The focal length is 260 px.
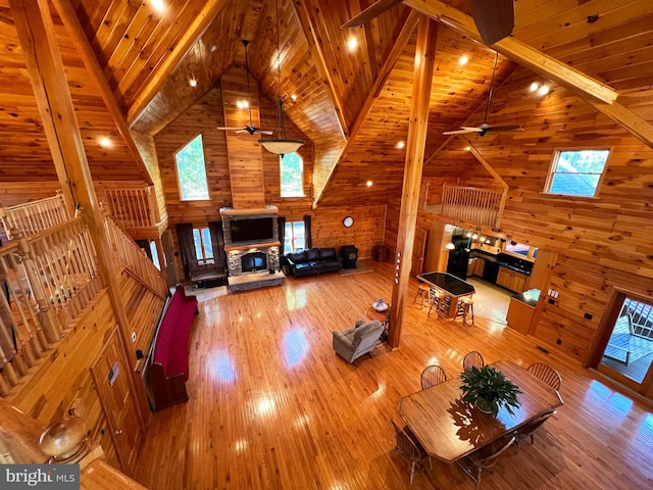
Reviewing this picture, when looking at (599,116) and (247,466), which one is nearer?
(247,466)

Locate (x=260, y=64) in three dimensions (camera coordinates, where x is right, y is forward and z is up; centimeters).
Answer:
(-162, 627, 442)

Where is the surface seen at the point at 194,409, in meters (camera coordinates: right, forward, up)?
(-2.08, 4.02, -2.59)

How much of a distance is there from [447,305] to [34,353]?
7043mm

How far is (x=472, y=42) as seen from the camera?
14.6 feet

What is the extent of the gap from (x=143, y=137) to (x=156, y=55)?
290 centimetres

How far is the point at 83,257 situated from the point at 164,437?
107 inches

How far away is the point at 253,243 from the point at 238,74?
187 inches

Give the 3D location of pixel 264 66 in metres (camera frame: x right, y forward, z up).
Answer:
(-1.50, 6.23, 4.34)

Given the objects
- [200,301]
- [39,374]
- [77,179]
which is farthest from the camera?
[200,301]

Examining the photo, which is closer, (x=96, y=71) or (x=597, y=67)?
(x=597, y=67)

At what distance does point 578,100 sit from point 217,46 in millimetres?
6775

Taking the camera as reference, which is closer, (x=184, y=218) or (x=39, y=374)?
(x=39, y=374)

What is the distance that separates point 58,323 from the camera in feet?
7.45

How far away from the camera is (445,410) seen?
10.3 ft

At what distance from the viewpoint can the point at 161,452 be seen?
3.41m

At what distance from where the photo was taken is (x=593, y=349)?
4859 mm

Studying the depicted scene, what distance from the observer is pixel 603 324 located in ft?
15.5

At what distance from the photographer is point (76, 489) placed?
75 centimetres

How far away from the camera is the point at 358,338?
183 inches

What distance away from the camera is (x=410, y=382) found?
180 inches

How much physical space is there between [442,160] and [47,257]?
903 centimetres

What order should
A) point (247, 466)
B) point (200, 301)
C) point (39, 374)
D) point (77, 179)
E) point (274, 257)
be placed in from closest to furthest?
point (39, 374) < point (77, 179) < point (247, 466) < point (200, 301) < point (274, 257)
